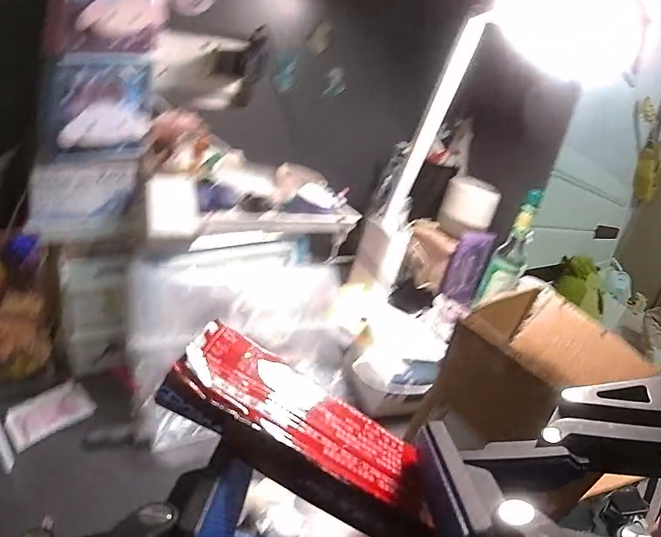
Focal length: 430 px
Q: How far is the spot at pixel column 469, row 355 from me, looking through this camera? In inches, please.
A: The camera is 11.2 in from the spot at pixel column 469, row 355.
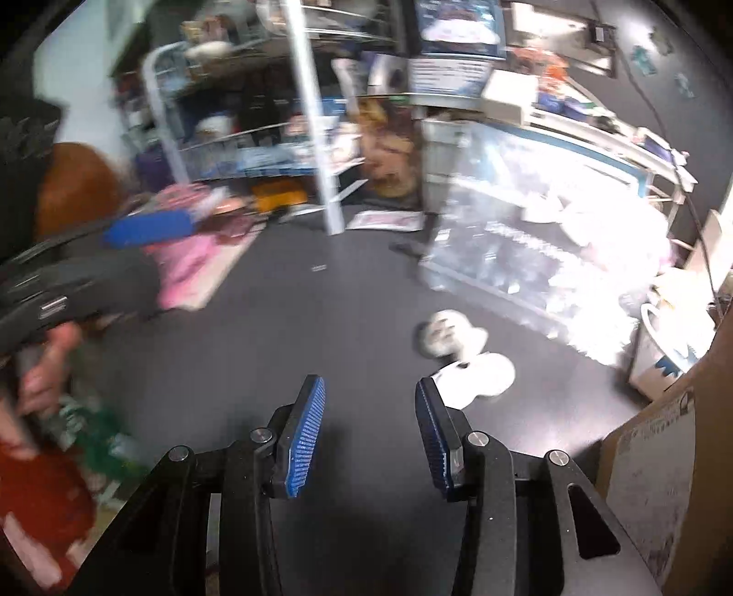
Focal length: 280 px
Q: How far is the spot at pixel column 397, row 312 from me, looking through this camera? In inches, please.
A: The camera is 8.9 in from the spot at pixel column 397, row 312.
